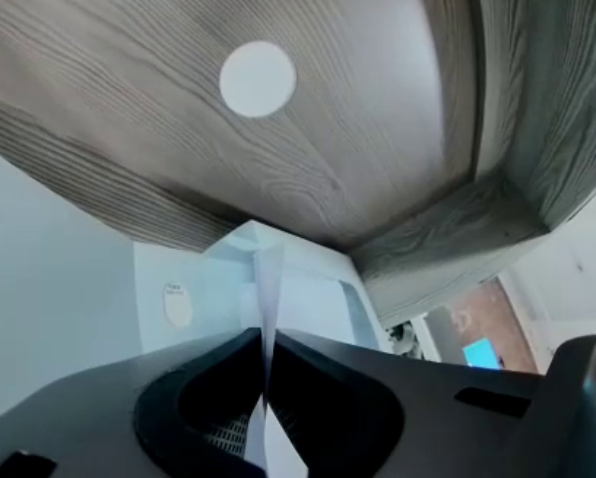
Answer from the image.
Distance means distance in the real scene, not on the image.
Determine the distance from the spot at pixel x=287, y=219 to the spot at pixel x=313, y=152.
8.9 centimeters
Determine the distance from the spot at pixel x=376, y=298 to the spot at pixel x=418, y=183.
17.3 centimeters
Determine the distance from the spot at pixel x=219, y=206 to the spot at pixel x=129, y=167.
8.7 centimeters
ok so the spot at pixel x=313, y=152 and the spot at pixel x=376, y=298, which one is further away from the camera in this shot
the spot at pixel x=376, y=298
